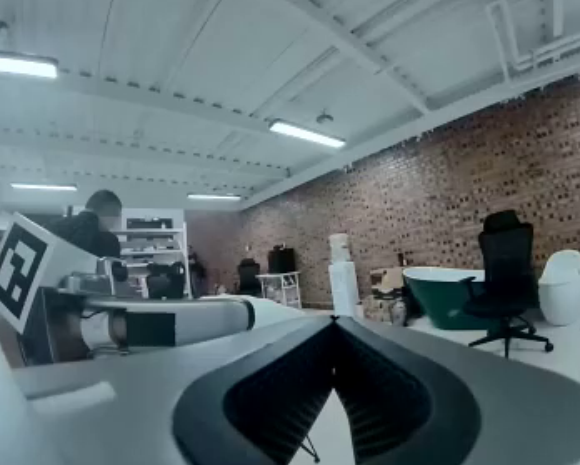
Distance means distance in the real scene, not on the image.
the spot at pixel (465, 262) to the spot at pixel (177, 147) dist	14 ft
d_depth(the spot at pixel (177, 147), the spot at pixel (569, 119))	7 ft
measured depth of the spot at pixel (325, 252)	15 ft
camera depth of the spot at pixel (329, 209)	14 ft
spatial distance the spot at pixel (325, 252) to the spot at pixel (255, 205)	8 ft
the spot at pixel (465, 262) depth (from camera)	9 ft
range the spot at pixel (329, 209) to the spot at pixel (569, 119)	12 ft
